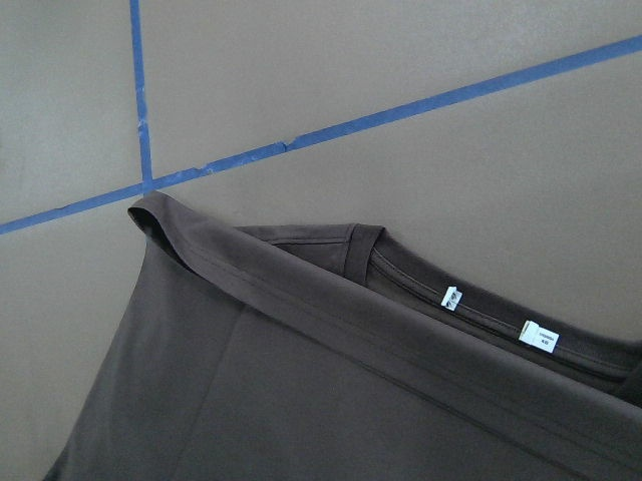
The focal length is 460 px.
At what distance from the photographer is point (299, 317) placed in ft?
1.057

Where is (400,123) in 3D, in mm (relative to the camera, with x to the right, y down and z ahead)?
(56, -82, 331)

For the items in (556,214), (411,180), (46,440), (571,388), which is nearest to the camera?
(571,388)

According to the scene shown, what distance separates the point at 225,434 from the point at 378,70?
285 mm

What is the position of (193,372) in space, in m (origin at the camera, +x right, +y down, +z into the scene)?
(-0.095, 0.099, 0.343)

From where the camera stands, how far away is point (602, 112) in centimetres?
29.0

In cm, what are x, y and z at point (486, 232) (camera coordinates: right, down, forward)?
(10.6, -0.4, 29.9)

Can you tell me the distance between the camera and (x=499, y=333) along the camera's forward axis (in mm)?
287

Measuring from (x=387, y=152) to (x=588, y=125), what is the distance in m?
0.127

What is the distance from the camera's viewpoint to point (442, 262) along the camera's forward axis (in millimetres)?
305

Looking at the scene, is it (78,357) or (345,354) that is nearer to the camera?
(345,354)

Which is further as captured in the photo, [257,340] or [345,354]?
[257,340]

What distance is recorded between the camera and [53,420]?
1.233ft

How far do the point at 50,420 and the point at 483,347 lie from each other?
343 mm

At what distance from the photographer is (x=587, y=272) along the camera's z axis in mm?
277

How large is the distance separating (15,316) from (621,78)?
0.504 m

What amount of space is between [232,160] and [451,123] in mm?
169

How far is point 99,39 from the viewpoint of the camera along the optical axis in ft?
1.446

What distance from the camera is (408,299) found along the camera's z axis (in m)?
0.308

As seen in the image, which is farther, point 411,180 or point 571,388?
point 411,180

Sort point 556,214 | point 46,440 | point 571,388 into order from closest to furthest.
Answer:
point 571,388
point 556,214
point 46,440

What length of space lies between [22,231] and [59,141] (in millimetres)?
90

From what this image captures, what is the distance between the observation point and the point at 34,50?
46.7 centimetres
